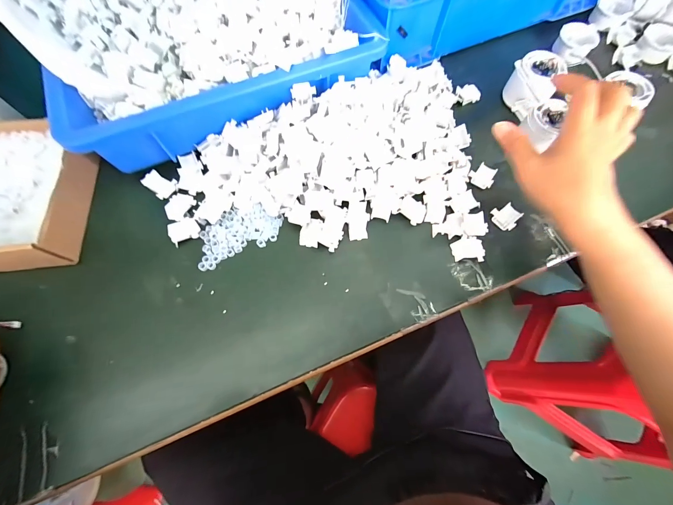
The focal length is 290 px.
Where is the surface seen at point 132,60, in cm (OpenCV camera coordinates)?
(-25.6, -24.1, 36.8)

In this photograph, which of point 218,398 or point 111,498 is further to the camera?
point 111,498

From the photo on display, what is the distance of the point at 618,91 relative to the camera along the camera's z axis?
0.872 feet

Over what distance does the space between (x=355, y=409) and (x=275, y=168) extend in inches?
17.43

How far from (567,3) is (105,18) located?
656 millimetres

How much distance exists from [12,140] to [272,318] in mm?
377

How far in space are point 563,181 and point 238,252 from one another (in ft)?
1.097

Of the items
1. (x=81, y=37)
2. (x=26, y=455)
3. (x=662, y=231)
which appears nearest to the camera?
(x=26, y=455)

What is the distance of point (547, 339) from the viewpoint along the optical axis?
32.50 inches

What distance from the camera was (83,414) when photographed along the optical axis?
281 mm

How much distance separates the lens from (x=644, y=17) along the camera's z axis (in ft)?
1.458

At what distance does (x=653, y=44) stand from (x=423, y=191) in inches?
17.04

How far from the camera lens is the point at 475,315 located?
109.9cm

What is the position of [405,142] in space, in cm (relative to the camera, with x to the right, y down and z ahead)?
(8.3, -13.2, 35.3)

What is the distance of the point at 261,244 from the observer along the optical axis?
344 mm

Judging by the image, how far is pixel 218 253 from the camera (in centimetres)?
33.7

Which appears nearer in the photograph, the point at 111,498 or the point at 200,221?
the point at 200,221

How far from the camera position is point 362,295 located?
0.322 metres

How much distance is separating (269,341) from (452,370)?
0.909 ft

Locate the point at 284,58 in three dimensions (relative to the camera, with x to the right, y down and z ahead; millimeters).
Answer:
(-61, -228, 345)

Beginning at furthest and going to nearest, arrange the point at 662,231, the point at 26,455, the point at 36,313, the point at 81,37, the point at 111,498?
the point at 662,231 → the point at 111,498 → the point at 81,37 → the point at 36,313 → the point at 26,455

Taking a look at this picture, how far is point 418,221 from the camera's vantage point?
0.348m
